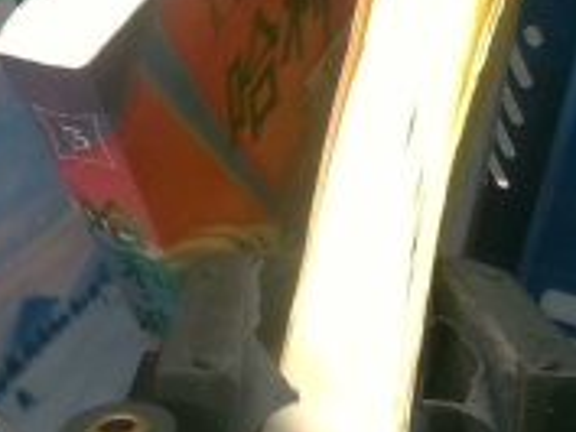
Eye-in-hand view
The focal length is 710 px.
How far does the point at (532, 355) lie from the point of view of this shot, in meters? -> Close to 0.075m.
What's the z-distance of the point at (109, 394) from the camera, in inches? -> Maybe 10.8in.
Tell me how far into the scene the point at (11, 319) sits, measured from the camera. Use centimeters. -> I'd estimate 21.7cm.
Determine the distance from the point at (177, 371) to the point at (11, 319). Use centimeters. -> I get 16.3cm.
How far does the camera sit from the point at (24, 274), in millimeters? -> Roughly 215mm.
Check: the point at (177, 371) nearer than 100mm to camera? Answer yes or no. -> yes
